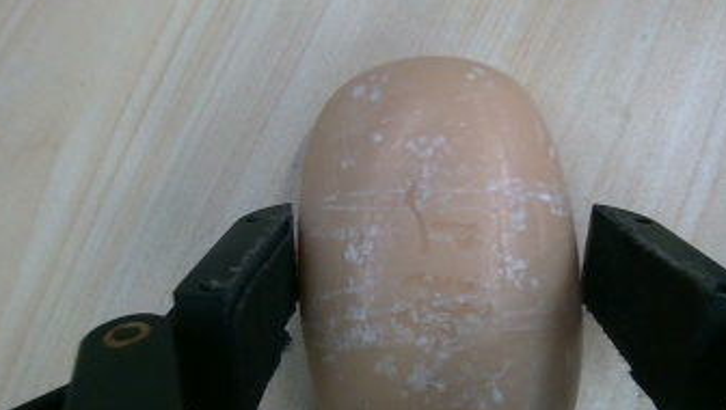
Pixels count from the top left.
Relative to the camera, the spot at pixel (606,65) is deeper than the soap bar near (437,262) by 4 cm.
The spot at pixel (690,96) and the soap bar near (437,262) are 9 cm apart.
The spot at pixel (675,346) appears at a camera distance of 7 cm.
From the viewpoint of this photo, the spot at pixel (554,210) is 8 cm away.
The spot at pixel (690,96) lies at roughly 11 cm from the camera.
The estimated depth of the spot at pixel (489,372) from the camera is 7 cm.
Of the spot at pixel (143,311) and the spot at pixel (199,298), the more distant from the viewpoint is the spot at pixel (143,311).
